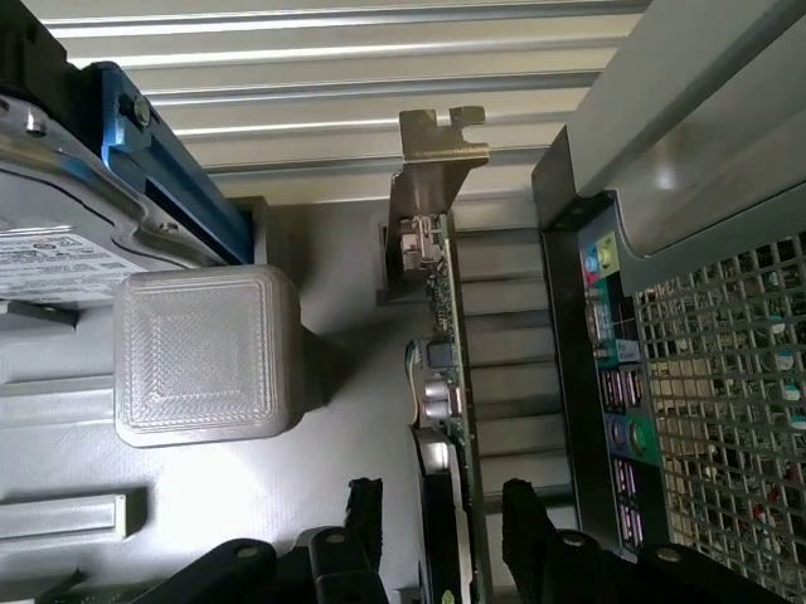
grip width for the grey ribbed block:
3.0 centimeters.
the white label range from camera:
12.3 centimeters.
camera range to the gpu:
15.8 centimeters.
